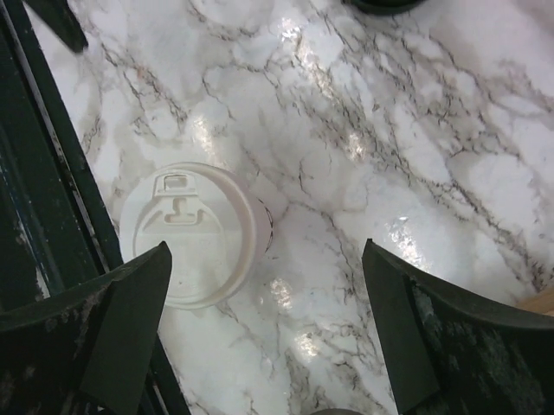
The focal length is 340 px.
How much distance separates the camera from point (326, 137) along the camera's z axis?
29.7 cm

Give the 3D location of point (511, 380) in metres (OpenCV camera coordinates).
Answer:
(0.040, 0.030, 0.058)

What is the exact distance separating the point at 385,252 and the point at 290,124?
7.78 inches

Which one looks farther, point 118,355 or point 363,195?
point 363,195

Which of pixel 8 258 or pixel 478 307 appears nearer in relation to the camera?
pixel 478 307

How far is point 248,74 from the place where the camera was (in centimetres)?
31.2

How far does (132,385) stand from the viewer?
4.36 inches

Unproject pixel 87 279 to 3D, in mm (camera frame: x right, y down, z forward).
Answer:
(-197, 72, 346)

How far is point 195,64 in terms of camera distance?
1.061 ft

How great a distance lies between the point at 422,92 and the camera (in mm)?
281

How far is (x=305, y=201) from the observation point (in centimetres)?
30.1

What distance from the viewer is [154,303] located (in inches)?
5.11

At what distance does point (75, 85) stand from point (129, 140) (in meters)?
0.09

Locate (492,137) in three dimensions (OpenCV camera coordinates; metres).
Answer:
(0.172, -0.057, 0.270)

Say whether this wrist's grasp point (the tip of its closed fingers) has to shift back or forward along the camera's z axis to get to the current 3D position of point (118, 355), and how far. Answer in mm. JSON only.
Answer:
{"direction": "back", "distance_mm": 48}

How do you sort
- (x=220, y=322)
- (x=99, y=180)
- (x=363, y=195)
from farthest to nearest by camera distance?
(x=99, y=180)
(x=220, y=322)
(x=363, y=195)

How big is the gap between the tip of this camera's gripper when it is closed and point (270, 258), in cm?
16.0

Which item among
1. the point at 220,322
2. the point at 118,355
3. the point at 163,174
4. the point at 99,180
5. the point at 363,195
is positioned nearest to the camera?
the point at 118,355

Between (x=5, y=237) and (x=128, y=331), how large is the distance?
0.36m

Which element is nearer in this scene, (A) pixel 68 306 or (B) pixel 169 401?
(A) pixel 68 306

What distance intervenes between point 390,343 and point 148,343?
87 mm

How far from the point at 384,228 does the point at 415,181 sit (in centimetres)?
4.7

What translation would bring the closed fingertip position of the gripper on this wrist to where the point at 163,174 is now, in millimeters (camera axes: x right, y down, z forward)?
(-61, -40, 48)

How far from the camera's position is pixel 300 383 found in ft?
0.98

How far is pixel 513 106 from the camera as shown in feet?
0.88

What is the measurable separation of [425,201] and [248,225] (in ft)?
0.54

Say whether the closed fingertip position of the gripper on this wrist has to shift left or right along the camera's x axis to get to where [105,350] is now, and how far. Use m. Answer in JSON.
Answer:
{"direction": "left", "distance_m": 0.042}
